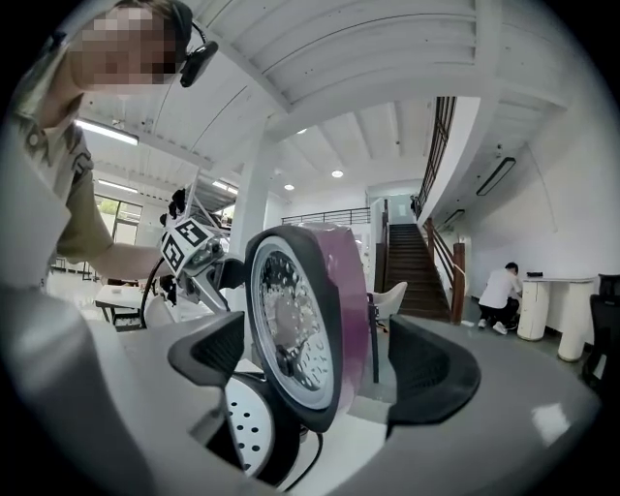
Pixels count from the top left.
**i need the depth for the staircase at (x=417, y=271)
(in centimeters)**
302.7cm

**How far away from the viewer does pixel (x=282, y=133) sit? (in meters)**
1.421m

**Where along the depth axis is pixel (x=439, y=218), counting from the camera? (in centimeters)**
337.4cm

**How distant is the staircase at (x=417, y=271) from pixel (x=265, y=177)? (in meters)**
3.633m

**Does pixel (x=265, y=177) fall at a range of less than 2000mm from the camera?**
yes

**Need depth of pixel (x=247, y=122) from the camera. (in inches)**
57.6in

